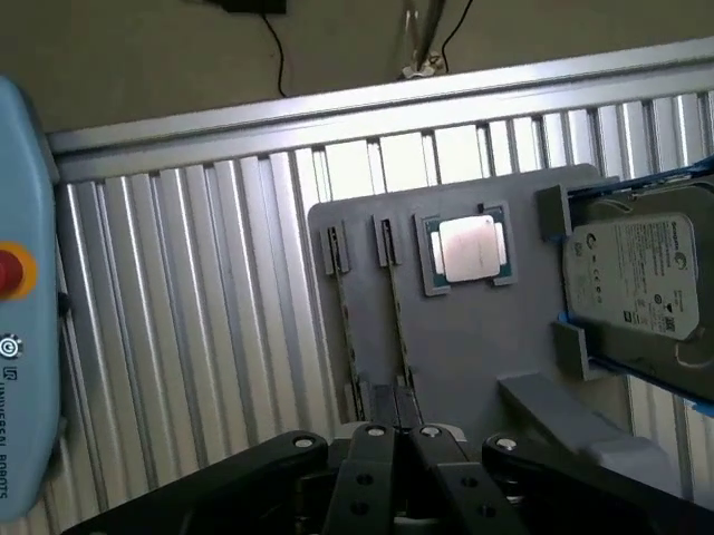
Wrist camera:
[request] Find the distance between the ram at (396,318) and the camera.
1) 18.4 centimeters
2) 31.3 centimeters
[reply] 2) 31.3 centimeters
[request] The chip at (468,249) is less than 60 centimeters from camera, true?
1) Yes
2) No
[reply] 1) Yes
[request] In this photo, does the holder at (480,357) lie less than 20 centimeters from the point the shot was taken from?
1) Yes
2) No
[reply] 2) No
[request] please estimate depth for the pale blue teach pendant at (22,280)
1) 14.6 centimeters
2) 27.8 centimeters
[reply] 2) 27.8 centimeters
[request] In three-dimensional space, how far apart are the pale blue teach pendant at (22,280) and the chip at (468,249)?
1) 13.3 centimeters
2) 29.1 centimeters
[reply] 2) 29.1 centimeters
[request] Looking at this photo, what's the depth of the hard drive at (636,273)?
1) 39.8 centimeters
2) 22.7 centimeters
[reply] 2) 22.7 centimeters
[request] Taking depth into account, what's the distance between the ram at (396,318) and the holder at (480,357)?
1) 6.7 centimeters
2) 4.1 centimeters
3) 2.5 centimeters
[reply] 1) 6.7 centimeters
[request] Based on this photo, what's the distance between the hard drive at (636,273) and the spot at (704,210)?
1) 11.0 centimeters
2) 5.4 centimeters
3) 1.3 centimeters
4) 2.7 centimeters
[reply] 2) 5.4 centimeters
